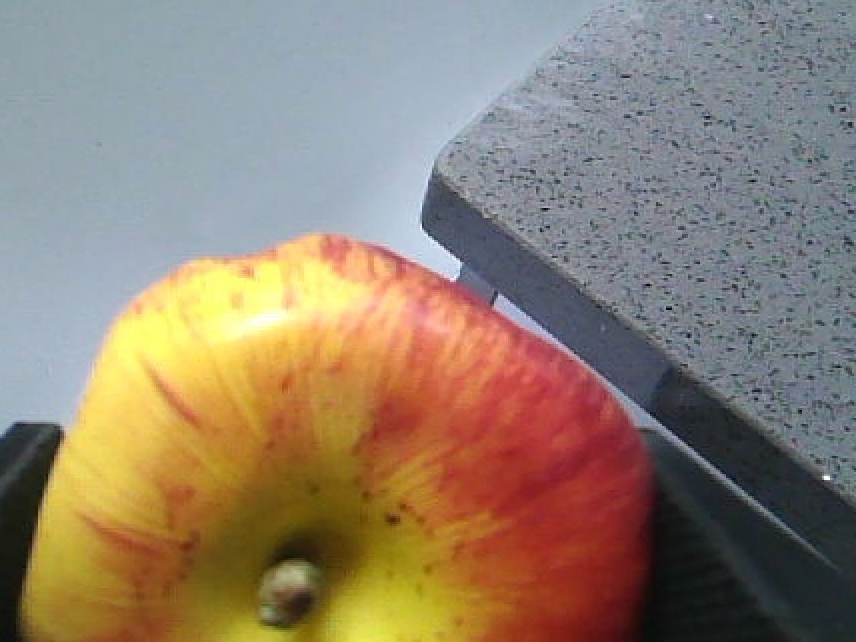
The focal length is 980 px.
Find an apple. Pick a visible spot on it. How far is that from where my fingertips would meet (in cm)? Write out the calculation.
Where the fingertips would meet: at (344, 484), depth ~ 12.0 cm
Apple: at (345, 527), depth ~ 9.5 cm
Forward = object depth - fingertip depth = 9.5 - 12.0 = -2.5 cm
Right of the fingertips ~ 0.0 cm
Down from the fingertips ~ -0.2 cm
Distance = sqrt(forward**2 + right**2 + down**2) = sqrt((-2.5)**2 + 0.0**2 + (-0.2)**2) = 2.5 cm
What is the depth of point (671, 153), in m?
0.363
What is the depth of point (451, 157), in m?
0.355
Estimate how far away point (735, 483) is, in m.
0.344
